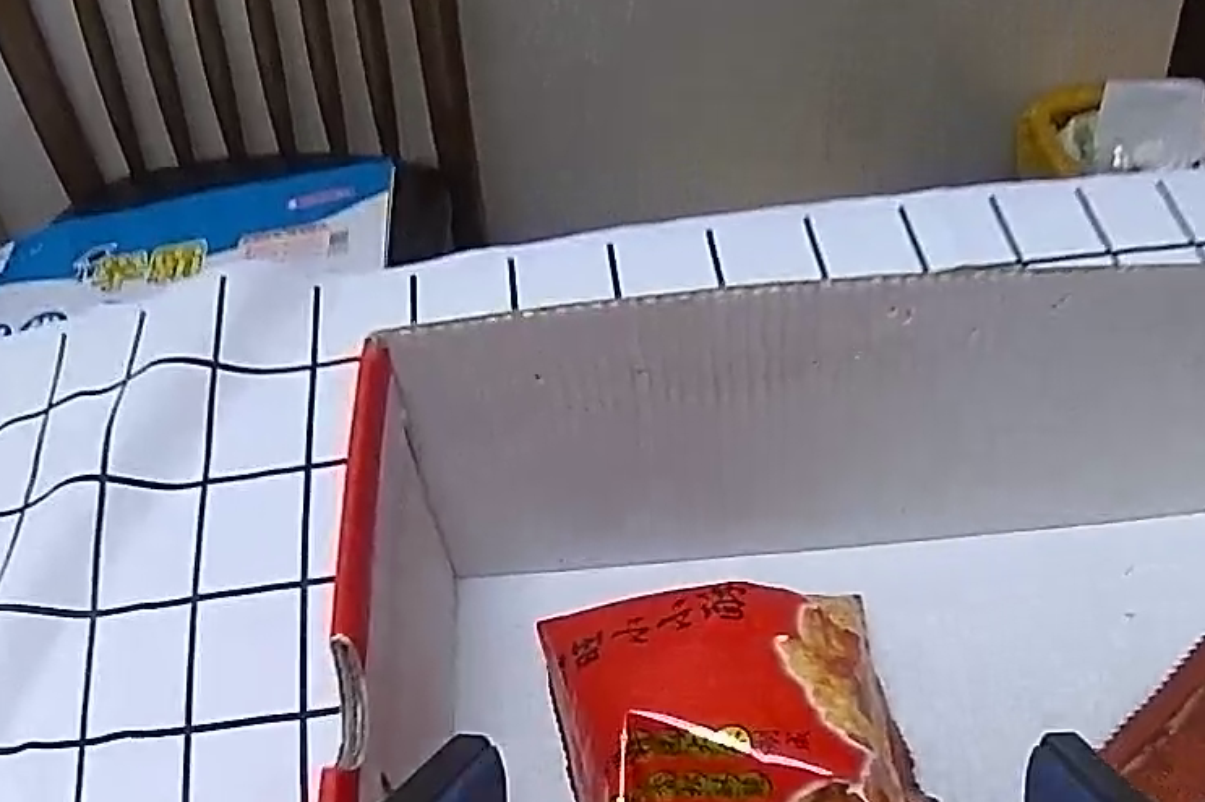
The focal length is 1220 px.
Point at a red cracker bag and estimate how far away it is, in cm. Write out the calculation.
Pixel: (740, 767)
Endpoints: (575, 790), (902, 740)
Size in pixels = sqrt((902 - 575)^2 + (790 - 740)^2) = 331 px
Physical size ≈ 8.1 cm
Depth = focal length * physical size / size in pixels = 1220 * 8.1 / 331 = 29.9 cm
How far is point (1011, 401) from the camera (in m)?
0.326
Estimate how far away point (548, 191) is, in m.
1.225
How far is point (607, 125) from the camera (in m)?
1.185
